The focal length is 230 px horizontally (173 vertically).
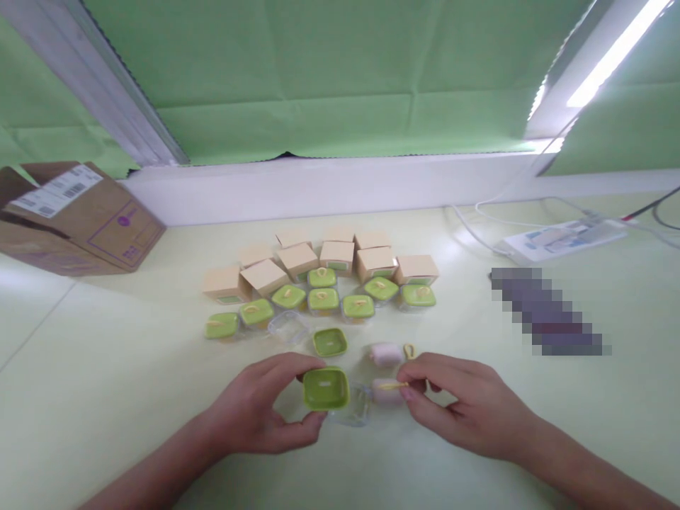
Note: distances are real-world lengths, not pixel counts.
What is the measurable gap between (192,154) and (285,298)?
479mm

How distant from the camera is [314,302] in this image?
326mm

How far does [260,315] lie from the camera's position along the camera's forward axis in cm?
31.1

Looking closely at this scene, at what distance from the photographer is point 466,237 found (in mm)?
502

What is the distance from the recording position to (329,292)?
337mm

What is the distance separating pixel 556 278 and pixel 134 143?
30.58 inches

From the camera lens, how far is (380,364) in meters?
0.278

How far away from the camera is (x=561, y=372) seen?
1.034 feet

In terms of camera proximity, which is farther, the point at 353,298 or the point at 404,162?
the point at 404,162

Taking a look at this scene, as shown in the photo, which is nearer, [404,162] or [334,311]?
[334,311]

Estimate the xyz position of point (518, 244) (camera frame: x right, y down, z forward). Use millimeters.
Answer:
(320, -26, 439)

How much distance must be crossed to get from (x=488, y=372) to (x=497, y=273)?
0.885 ft

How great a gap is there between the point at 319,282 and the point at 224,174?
1.097 feet

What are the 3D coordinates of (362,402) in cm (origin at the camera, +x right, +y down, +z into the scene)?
(2.5, 22.5, 26.4)

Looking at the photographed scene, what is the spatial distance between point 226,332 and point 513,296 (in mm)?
443

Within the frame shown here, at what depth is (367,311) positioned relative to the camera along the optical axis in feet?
1.051

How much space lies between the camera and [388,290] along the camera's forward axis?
0.341m

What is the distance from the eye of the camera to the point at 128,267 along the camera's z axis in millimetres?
416

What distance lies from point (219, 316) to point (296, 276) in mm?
134

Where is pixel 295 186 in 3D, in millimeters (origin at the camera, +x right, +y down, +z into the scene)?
(-87, -174, 444)
